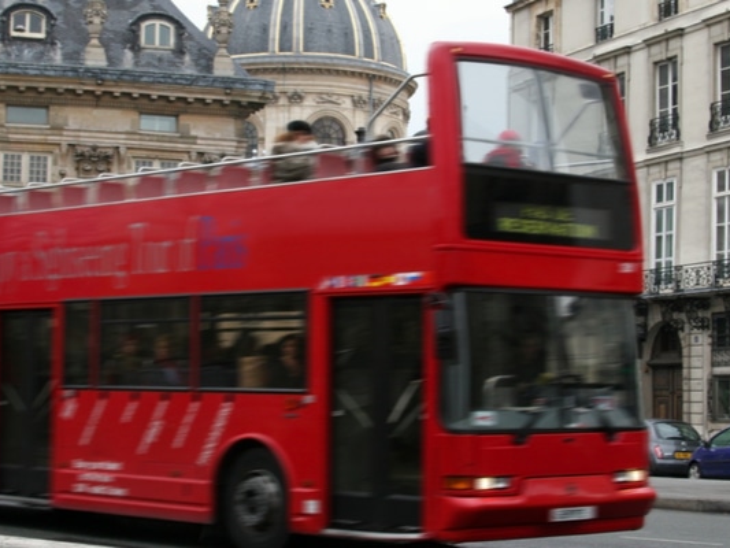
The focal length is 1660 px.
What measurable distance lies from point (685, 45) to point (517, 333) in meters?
36.4

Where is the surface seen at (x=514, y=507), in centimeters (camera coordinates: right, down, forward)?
(112, 176, 1249)

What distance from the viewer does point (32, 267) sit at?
55.9 ft

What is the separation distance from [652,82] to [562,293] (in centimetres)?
3722

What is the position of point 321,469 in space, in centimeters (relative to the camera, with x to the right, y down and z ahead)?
(-35, 157, 1338)

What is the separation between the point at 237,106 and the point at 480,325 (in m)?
45.8

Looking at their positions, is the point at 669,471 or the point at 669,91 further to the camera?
the point at 669,91

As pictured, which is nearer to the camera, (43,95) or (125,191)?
(125,191)

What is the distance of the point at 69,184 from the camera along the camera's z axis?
16.8 metres

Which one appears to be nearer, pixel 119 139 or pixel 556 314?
pixel 556 314

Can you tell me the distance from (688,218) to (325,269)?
35391mm

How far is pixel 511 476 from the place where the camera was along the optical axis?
1254 cm

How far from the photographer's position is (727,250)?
4599cm

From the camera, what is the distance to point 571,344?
13.0 m

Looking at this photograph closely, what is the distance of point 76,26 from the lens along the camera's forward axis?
5820cm

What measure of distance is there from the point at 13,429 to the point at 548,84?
22.7 ft

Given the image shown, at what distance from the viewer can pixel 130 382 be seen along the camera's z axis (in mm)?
15560

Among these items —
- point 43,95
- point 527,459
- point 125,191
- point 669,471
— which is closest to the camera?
point 527,459

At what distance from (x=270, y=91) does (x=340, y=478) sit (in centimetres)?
4572

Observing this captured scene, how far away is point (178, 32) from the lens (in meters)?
58.9

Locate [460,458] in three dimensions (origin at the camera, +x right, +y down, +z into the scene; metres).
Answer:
(0.71, 1.37, 12.38)

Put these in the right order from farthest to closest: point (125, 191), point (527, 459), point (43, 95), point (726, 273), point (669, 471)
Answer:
1. point (43, 95)
2. point (726, 273)
3. point (669, 471)
4. point (125, 191)
5. point (527, 459)

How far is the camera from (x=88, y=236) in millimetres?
16414
